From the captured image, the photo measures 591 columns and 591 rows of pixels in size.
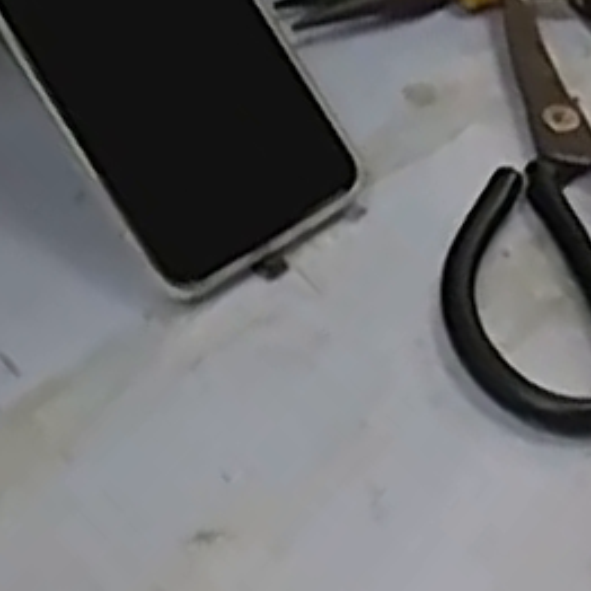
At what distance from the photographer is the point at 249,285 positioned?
0.414 m

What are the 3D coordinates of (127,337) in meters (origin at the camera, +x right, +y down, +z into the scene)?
(-0.046, 0.011, 0.400)

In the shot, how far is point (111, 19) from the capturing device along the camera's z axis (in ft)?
1.357

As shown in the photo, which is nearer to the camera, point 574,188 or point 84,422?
point 84,422

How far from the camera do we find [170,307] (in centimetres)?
40.6

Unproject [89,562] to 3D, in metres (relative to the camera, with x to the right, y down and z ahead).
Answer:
(-0.049, 0.064, 0.351)

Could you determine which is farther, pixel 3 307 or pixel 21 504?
pixel 3 307

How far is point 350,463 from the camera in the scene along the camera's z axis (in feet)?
1.224

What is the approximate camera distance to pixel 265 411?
383mm

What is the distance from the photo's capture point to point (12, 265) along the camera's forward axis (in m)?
0.419

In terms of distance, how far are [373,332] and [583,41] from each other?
0.158m

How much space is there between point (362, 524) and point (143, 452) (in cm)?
6.0

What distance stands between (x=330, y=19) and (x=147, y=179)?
126 mm

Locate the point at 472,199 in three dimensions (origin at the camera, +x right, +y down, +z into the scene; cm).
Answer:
(5.3, -2.9, 42.7)

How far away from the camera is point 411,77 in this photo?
0.479m

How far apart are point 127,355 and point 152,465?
3.8cm

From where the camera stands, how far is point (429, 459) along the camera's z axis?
37.4cm

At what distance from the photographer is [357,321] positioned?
40.4 cm

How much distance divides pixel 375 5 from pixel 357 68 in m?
0.032

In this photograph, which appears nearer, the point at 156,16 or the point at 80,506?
the point at 80,506
